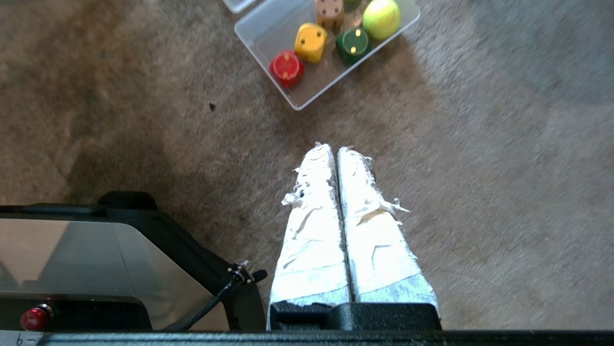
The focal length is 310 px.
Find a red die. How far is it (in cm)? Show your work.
Position in the image: (286, 68)
Edge pixels: (277, 55), (298, 82)
Size in pixels = sqrt((298 - 277)^2 + (82 - 55)^2) = 34 px
True size: about 5.9 cm
Depth = focal length * true size / size in pixels = 310 * 5.9 / 34 = 53.8 cm
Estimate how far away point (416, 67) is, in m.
0.589
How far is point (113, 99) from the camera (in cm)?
60.5
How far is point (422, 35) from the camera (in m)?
0.584
